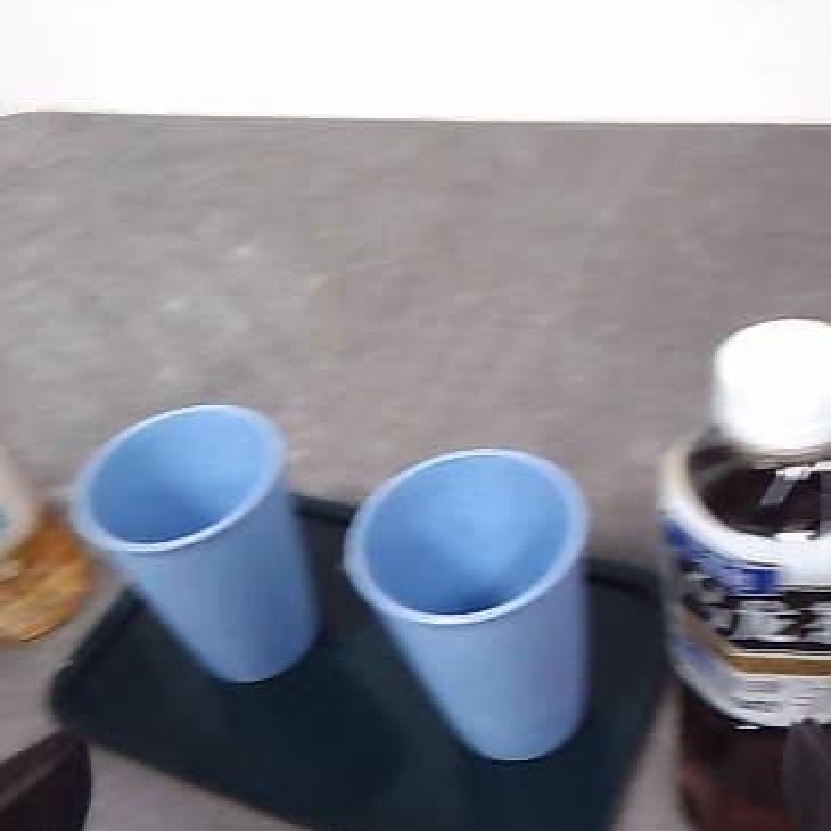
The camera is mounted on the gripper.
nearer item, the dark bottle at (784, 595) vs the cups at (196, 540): The dark bottle
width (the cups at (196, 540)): 7.4 cm
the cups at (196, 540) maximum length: 12.2 cm
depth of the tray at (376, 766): 42.3 cm
